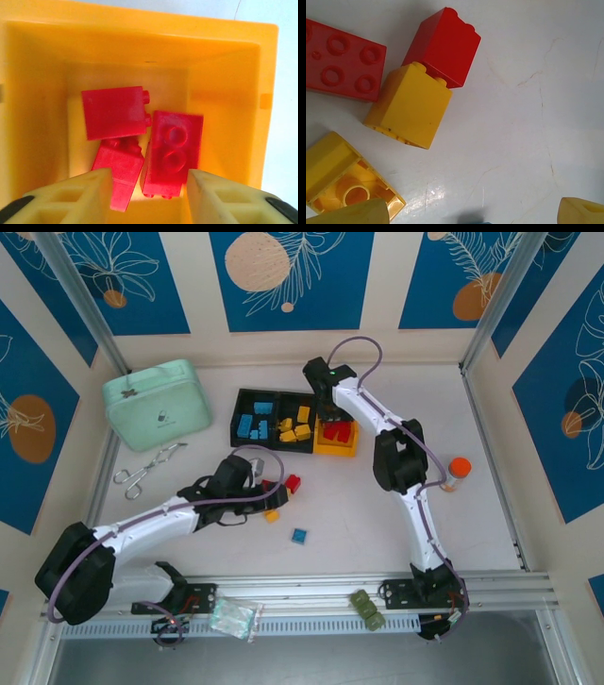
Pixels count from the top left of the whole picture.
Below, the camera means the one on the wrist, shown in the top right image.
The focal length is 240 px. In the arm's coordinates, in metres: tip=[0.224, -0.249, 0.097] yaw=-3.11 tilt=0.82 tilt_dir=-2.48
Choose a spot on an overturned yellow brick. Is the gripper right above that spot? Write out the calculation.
Overturned yellow brick: at (335, 179)
Spot straight below the gripper: (391, 175)
Error right in the image ≈ -0.037 m
Error up in the image ≈ 0.007 m
Image right, in the arm's axes = (cos(yaw), sin(yaw)) = (cos(-3.11), sin(-3.11)) = (-1.000, -0.032)
Image up, in the arm's axes = (-sin(yaw), cos(yaw)) = (0.032, -1.000)
Move = error right × image right + error up × image up = -0.037 × (-1.000, -0.032) + 0.007 × (0.032, -1.000) = (0.037, -0.006) m
New position = tip + move = (0.224, -0.249) + (0.037, -0.006) = (0.261, -0.255) m
Length of the move = √(0.037² + (-0.006)²) = 0.037 m
Lined up (within 0.02 m)? 0.037 ≥ 0.02, so no
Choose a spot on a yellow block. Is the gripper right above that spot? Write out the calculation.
Yellow block: at (411, 105)
Spot straight below the gripper: (391, 175)
Error right in the image ≈ -0.002 m
Error up in the image ≈ 0.044 m
Image right, in the arm's axes = (cos(yaw), sin(yaw)) = (cos(-3.11), sin(-3.11)) = (-1.000, -0.032)
Image up, in the arm's axes = (-sin(yaw), cos(yaw)) = (0.032, -1.000)
Move = error right × image right + error up × image up = -0.002 × (-1.000, -0.032) + 0.044 × (0.032, -1.000) = (0.003, -0.044) m
New position = tip + move = (0.224, -0.249) + (0.003, -0.044) = (0.227, -0.293) m
Length of the move = √(0.003² + (-0.044)²) = 0.044 m
Lined up (within 0.02 m)? 0.044 ≥ 0.02, so no
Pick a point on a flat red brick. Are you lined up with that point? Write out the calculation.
Flat red brick: at (329, 55)
Spot straight below the gripper: (391, 175)
Error right in the image ≈ -0.039 m
Error up in the image ≈ 0.068 m
Image right, in the arm's axes = (cos(yaw), sin(yaw)) = (cos(-3.11), sin(-3.11)) = (-1.000, -0.032)
Image up, in the arm's axes = (-sin(yaw), cos(yaw)) = (0.032, -1.000)
Move = error right × image right + error up × image up = -0.039 × (-1.000, -0.032) + 0.068 × (0.032, -1.000) = (0.041, -0.067) m
New position = tip + move = (0.224, -0.249) + (0.041, -0.067) = (0.265, -0.316) m
Length of the move = √(0.041² + (-0.067)²) = 0.079 m
Lined up (within 0.02 m)? 0.079 ≥ 0.02, so no
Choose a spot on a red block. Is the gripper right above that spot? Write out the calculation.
Red block: at (445, 45)
Spot straight below the gripper: (391, 175)
Error right in the image ≈ 0.021 m
Error up in the image ≈ 0.080 m
Image right, in the arm's axes = (cos(yaw), sin(yaw)) = (cos(-3.11), sin(-3.11)) = (-1.000, -0.032)
Image up, in the arm's axes = (-sin(yaw), cos(yaw)) = (0.032, -1.000)
Move = error right × image right + error up × image up = 0.021 × (-1.000, -0.032) + 0.080 × (0.032, -1.000) = (-0.018, -0.081) m
New position = tip + move = (0.224, -0.249) + (-0.018, -0.081) = (0.206, -0.330) m
Length of the move = √((-0.018)² + (-0.081)²) = 0.083 m
Lined up (within 0.02 m)? 0.083 ≥ 0.02, so no
